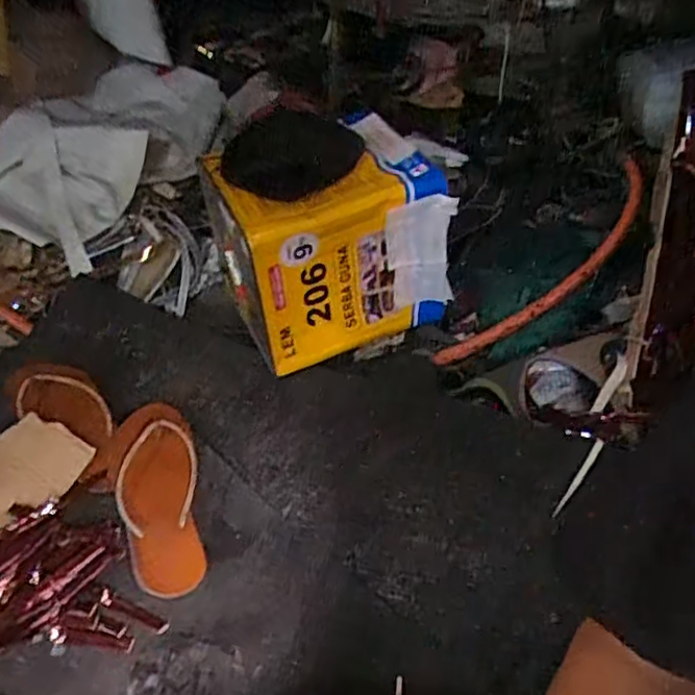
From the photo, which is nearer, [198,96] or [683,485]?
[683,485]

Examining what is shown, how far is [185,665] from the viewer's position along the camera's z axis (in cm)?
63.3

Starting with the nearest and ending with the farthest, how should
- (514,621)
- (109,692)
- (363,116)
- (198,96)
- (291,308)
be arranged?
1. (109,692)
2. (514,621)
3. (291,308)
4. (363,116)
5. (198,96)

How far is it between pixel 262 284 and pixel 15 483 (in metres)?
0.359

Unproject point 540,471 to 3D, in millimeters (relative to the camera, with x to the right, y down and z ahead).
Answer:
(217, 140, 767)

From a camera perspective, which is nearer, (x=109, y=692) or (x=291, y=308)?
(x=109, y=692)

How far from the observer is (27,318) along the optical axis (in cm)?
94.1

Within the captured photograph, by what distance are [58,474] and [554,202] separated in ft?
2.502

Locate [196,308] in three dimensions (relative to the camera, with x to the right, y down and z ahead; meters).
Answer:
(-0.227, -0.058, 0.997)

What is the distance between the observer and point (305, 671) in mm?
644

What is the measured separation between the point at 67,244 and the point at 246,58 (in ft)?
1.519

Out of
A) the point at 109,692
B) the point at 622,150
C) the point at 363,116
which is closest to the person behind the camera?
the point at 109,692

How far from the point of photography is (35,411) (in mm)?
790

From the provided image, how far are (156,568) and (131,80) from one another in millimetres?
946

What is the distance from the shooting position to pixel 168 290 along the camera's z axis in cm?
99.2

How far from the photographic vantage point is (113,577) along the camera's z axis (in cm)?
68.0

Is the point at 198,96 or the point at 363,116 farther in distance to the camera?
the point at 198,96

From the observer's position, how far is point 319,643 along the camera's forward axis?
2.172 ft

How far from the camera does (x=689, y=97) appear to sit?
100.8 centimetres

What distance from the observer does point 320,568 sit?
71.6 cm

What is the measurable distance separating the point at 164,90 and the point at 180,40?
10.1 centimetres

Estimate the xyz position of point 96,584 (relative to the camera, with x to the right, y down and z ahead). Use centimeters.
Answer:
(-25.4, 23.9, 67.6)

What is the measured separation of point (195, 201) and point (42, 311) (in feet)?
0.928
